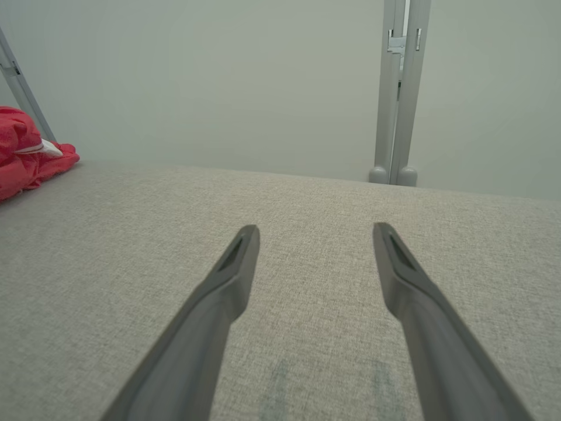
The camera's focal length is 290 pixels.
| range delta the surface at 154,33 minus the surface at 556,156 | 137mm |
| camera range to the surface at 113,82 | 687mm |
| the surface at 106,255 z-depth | 240mm |
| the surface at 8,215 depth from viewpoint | 322mm |
